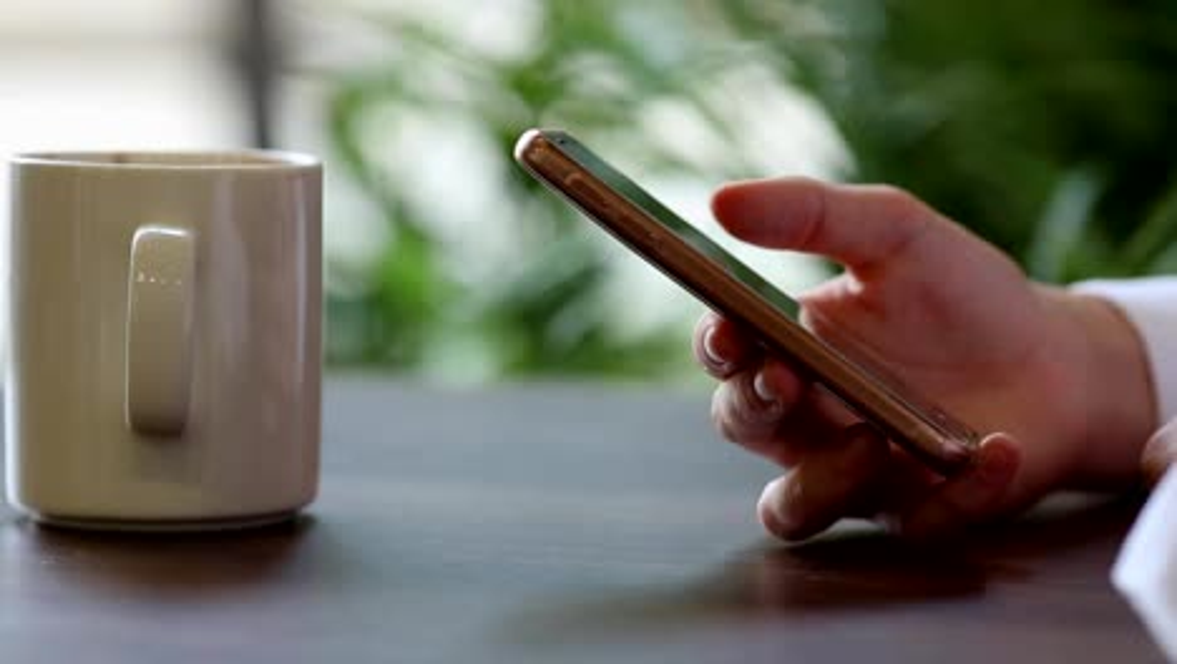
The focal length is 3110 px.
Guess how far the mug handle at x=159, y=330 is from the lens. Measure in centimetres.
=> About 81 cm
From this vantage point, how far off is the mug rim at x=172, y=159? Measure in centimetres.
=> About 88 cm
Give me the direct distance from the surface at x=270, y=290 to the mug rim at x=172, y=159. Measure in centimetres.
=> About 7 cm
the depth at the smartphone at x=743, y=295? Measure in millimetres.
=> About 777 mm
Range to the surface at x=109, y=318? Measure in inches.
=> About 32 in
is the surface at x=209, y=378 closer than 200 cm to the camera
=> Yes
